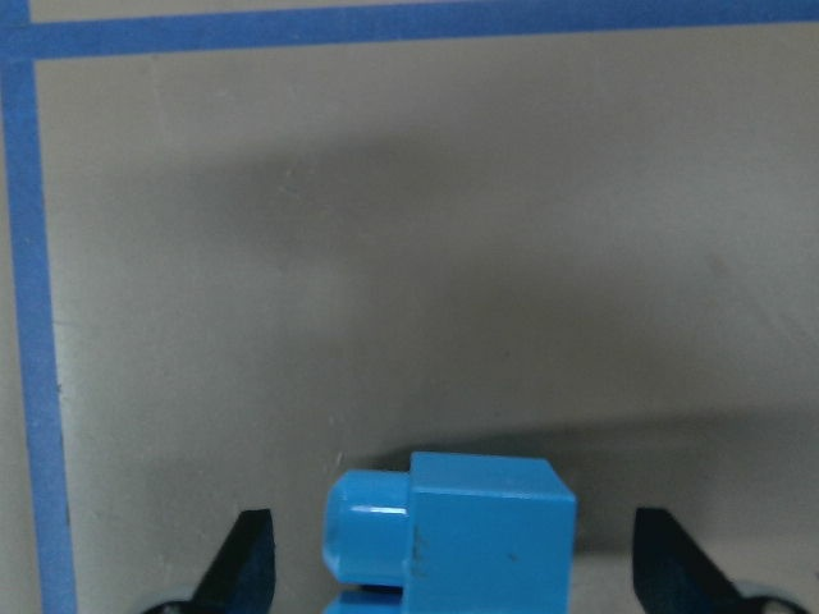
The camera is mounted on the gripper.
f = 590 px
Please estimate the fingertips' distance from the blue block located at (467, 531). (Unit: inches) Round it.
1 inch.
